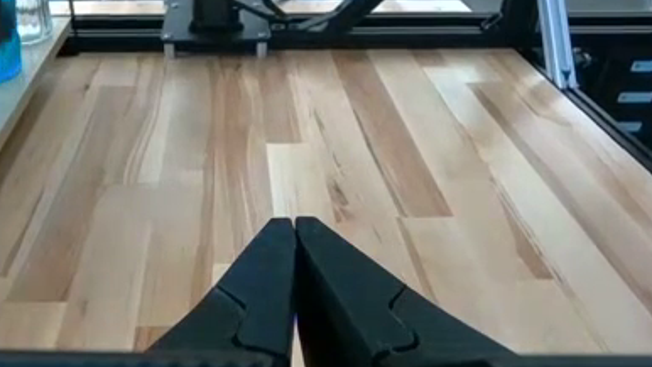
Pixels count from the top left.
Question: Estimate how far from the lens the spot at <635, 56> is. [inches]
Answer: It's about 28.1 in away.

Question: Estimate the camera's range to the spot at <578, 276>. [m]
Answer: Somewhere near 0.386 m.

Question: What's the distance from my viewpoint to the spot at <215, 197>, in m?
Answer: 0.416 m.

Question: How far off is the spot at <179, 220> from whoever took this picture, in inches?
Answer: Roughly 15.4 in.

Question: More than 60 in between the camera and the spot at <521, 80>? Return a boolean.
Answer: False

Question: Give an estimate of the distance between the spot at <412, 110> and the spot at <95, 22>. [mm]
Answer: Around 397 mm.

